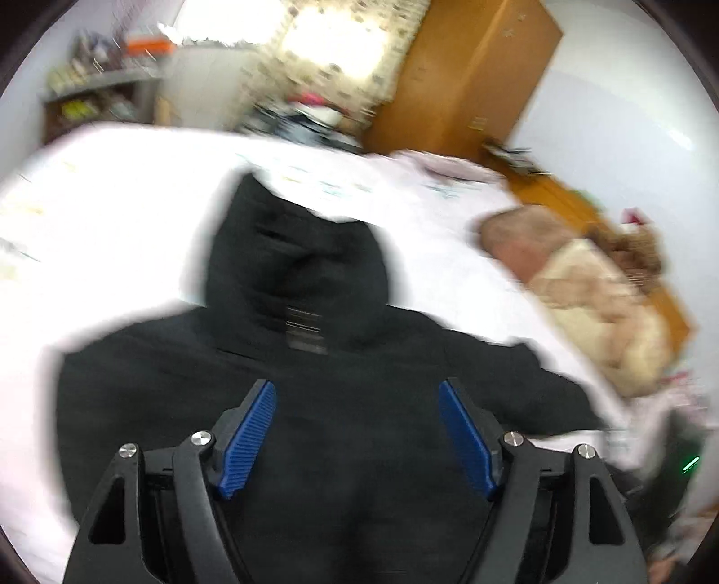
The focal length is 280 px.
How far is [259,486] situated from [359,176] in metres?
0.91

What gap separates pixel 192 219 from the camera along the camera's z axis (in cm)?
37.4

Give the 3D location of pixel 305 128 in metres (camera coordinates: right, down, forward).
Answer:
(-0.278, -0.999, 1.282)

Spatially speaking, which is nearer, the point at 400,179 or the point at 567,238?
the point at 567,238

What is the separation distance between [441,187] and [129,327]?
119.9 centimetres

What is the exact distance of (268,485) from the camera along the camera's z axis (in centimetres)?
16.8

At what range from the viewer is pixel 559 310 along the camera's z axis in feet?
1.99

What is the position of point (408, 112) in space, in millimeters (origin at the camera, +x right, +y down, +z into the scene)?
(315, -1164, 1313)

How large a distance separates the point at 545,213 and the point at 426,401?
0.93m

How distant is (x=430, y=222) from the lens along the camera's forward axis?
2.544 feet

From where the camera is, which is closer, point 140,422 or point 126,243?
point 140,422

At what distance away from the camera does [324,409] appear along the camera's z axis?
0.770 feet

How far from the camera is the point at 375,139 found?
5.224 feet

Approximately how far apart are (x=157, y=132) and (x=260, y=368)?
98.5 cm

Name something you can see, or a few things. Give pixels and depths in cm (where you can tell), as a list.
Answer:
- jacket (315, 360): 26.8 cm
- wooden wardrobe (468, 77)

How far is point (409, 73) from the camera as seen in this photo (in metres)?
1.24

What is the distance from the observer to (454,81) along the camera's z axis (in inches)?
38.90

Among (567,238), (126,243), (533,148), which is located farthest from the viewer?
(533,148)
